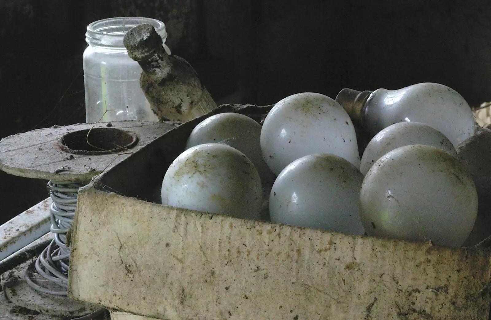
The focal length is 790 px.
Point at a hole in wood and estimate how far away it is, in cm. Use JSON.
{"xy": [98, 141], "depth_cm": 58.7}
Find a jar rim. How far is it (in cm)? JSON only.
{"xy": [119, 30], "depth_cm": 74.3}
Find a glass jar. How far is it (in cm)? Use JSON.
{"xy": [115, 72], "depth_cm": 70.2}
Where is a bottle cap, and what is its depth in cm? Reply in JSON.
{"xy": [142, 42], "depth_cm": 57.1}
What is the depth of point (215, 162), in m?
0.419
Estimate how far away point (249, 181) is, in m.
0.422
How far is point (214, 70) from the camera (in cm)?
94.1
